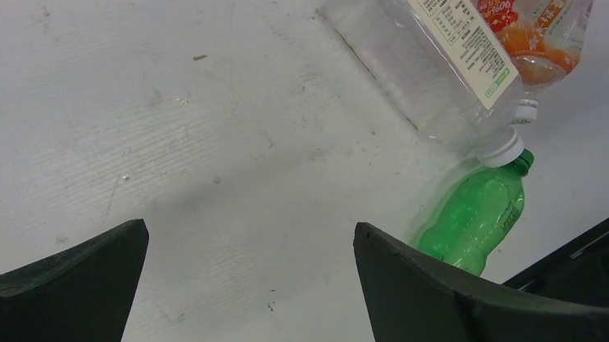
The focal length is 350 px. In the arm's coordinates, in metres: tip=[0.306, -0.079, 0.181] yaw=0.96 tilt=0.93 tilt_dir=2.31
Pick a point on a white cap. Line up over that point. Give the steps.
White cap: at (501, 151)
Where the gripper would land: (204, 209)
Error right in the image: about 0.276 m
Error up in the image: about 0.057 m
Image right, in the arm's axes = (cos(yaw), sin(yaw)) = (cos(0.96), sin(0.96)) = (0.574, 0.819)
Image up, in the arm's axes = (-sin(yaw), cos(yaw)) = (-0.819, 0.574)
Move = error right * image right + error up * image up = 0.276 * (0.574, 0.819) + 0.057 * (-0.819, 0.574) = (0.112, 0.259) m
New position = tip + move = (0.306, -0.079) + (0.112, 0.259) = (0.418, 0.180) m
Distance to move = sqrt(0.112^2 + 0.259^2) = 0.282 m
Lined up to begin with (within 0.02 m)? 0.282 >= 0.02, so no
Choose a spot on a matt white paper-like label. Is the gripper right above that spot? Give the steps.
Matt white paper-like label: at (454, 22)
Where the gripper would land: (204, 209)
Error right in the image: about 0.191 m
Error up in the image: about 0.156 m
Image right, in the arm's axes = (cos(yaw), sin(yaw)) = (cos(0.96), sin(0.96)) = (0.574, 0.819)
Image up, in the arm's axes = (-sin(yaw), cos(yaw)) = (-0.819, 0.574)
Move = error right * image right + error up * image up = 0.191 * (0.574, 0.819) + 0.156 * (-0.819, 0.574) = (-0.018, 0.246) m
New position = tip + move = (0.306, -0.079) + (-0.018, 0.246) = (0.288, 0.167) m
Distance to move = sqrt((-0.018)^2 + 0.246^2) = 0.247 m
Lined up (within 0.02 m)? 0.247 >= 0.02, so no
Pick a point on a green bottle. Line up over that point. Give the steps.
Green bottle: at (480, 213)
Where the gripper would land: (204, 209)
Error right in the image: about 0.263 m
Error up in the image: about -0.003 m
Image right, in the arm's axes = (cos(yaw), sin(yaw)) = (cos(0.96), sin(0.96)) = (0.574, 0.819)
Image up, in the arm's axes = (-sin(yaw), cos(yaw)) = (-0.819, 0.574)
Move = error right * image right + error up * image up = 0.263 * (0.574, 0.819) + (-0.003) * (-0.819, 0.574) = (0.153, 0.214) m
New position = tip + move = (0.306, -0.079) + (0.153, 0.214) = (0.459, 0.135) m
Distance to move = sqrt(0.153^2 + 0.214^2) = 0.263 m
Lined up to begin with (within 0.02 m)? 0.263 >= 0.02, so no
